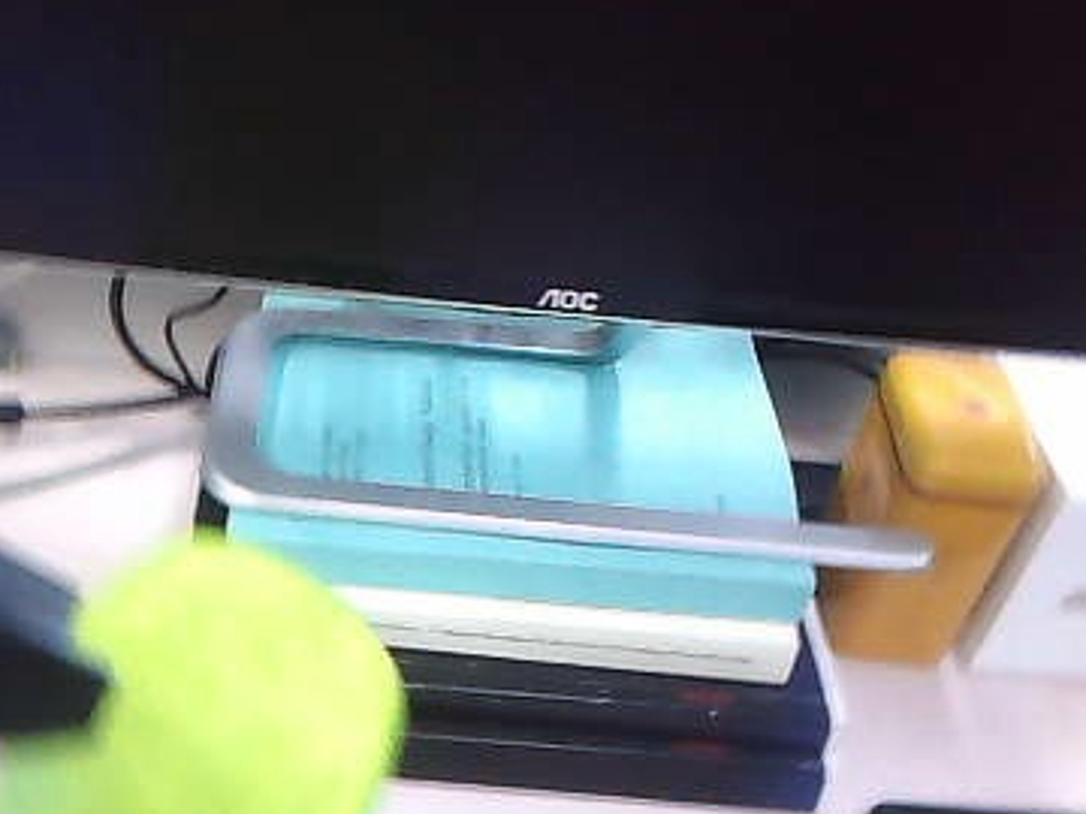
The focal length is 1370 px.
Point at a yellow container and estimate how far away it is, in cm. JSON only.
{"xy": [948, 465], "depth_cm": 61.5}
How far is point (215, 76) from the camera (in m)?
0.490
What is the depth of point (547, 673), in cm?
59.9
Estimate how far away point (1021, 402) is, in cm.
65.6
